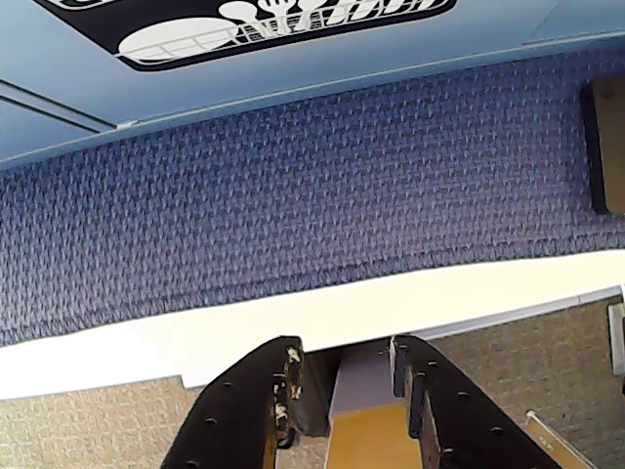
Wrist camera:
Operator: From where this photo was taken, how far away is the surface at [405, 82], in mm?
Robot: 274 mm
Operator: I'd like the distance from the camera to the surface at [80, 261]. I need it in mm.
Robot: 286 mm
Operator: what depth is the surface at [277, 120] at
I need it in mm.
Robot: 276 mm
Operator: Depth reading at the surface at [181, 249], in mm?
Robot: 284 mm
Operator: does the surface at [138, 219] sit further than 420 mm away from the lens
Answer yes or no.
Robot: no
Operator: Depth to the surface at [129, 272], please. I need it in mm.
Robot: 286 mm
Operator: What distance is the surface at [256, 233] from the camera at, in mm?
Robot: 282 mm
